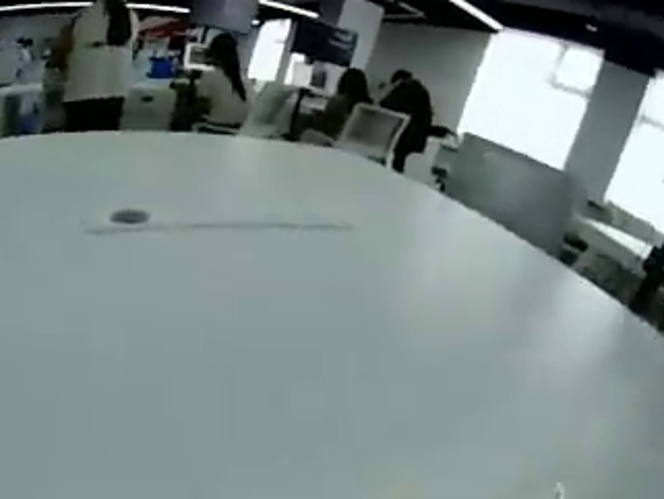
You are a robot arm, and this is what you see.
> what is distance of the spot at (590, 162) to the camera
(Unit: m) Tell me briefly.
4.076 metres from the camera.
> Depth-wise, which is further back, the spot at (50, 253) or the spot at (549, 427)? Tell me briefly.
I think the spot at (50, 253).
> which one closer to camera, the spot at (106, 32) or the spot at (329, 386)? Tell me briefly.
The spot at (329, 386) is closer to the camera.
> At what distance from the camera does the spot at (420, 427) appear? (Unit: m) Tell me briefly.
Looks like 0.219 metres.
> Has the spot at (108, 394) got more than 0.093 metres of space between it and the camera?
Yes
